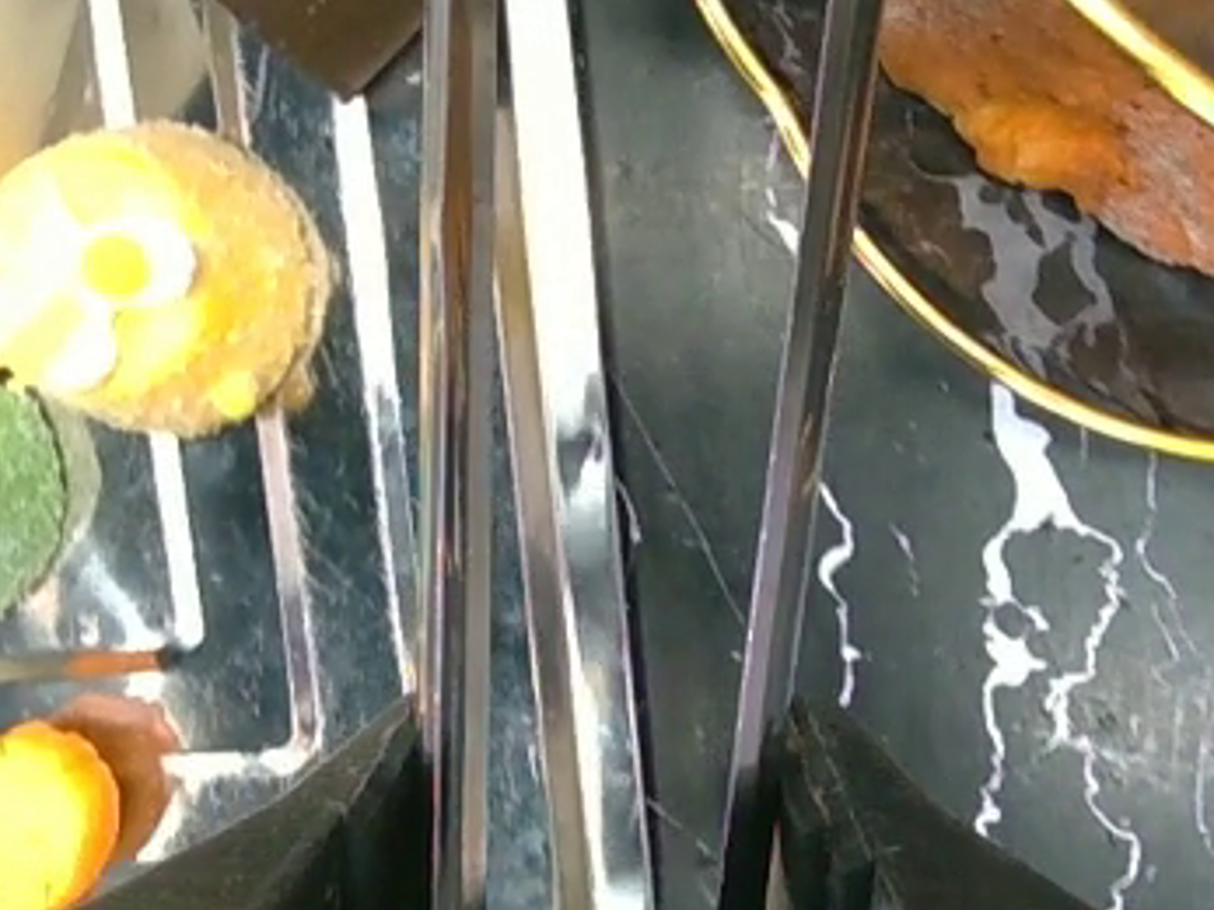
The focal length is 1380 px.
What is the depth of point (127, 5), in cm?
24.6
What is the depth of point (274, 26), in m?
0.21
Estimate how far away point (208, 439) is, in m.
0.26
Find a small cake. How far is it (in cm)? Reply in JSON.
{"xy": [148, 271], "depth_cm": 21.9}
